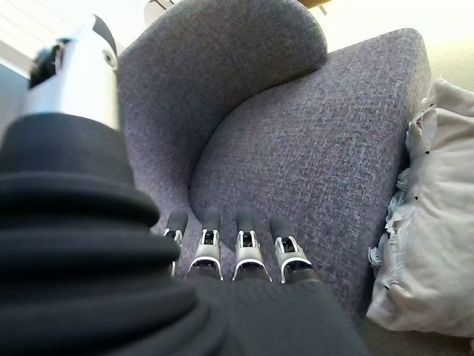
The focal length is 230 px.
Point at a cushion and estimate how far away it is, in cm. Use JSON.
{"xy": [424, 288], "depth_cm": 31.9}
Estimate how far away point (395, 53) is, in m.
0.467
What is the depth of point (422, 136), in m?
0.404
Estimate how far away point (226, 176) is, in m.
0.639
